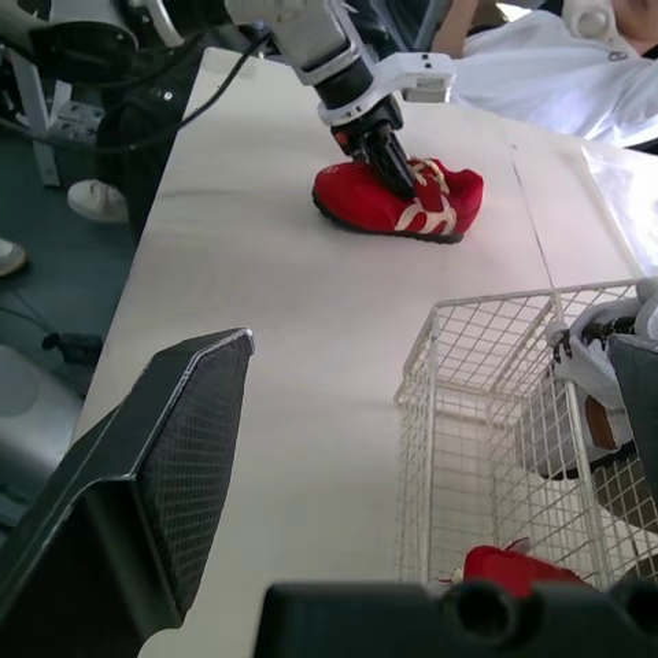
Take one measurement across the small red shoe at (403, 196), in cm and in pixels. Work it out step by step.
True span ≈ 15.5 cm
Edges: (315, 185), (479, 207)
Apparent span = sqrt((479 - 315)^2 + (207 - 185)^2) = 165 px
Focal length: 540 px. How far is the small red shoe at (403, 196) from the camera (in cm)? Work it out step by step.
Distance = focal length * true span / apparent span = 540 * 15.5 / 165 = 50.7 cm
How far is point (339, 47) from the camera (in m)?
0.38
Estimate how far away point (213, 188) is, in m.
0.48
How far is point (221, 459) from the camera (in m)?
0.09
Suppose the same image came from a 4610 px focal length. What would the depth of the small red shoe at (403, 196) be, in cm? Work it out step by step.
Distance = focal length * true span / apparent span = 4610 * 15.5 / 165 = 433.1 cm
